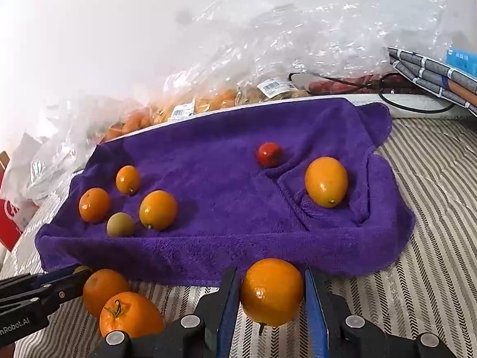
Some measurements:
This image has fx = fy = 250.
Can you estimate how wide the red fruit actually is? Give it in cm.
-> 2.5 cm.
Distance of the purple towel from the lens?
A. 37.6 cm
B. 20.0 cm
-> B.
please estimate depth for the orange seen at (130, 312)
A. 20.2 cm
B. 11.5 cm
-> B.
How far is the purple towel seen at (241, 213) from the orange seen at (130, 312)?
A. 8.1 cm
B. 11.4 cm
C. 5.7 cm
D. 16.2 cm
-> B.
